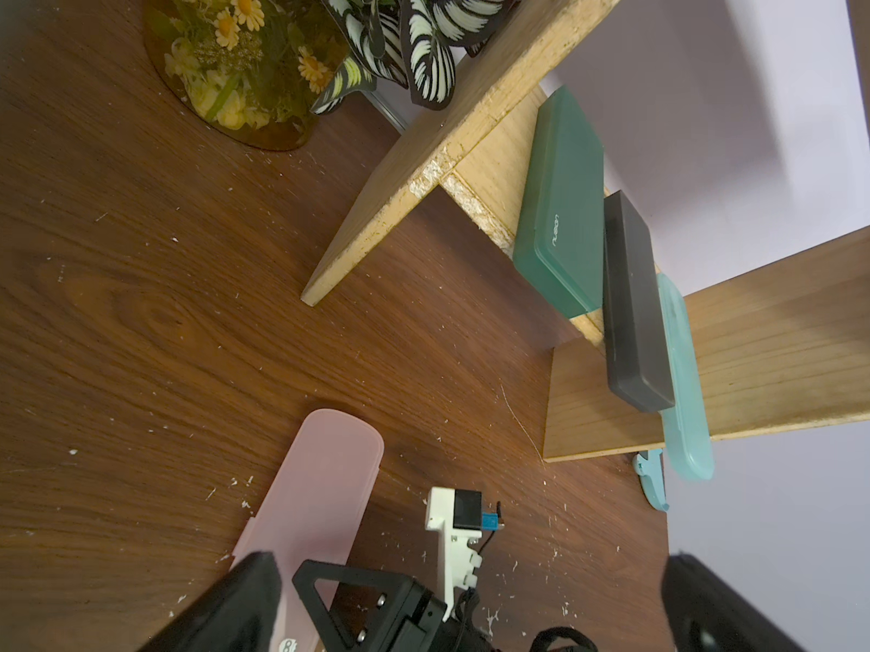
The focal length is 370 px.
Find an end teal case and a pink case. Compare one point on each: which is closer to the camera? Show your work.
End teal case: pixel (559, 243), depth ≈ 23.7 cm
Pink case: pixel (305, 521), depth ≈ 29.1 cm
Comparison: 23.7 < 29.1
Answer: end teal case
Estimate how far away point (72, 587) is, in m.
0.21
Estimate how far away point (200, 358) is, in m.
0.29
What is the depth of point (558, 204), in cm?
24.9
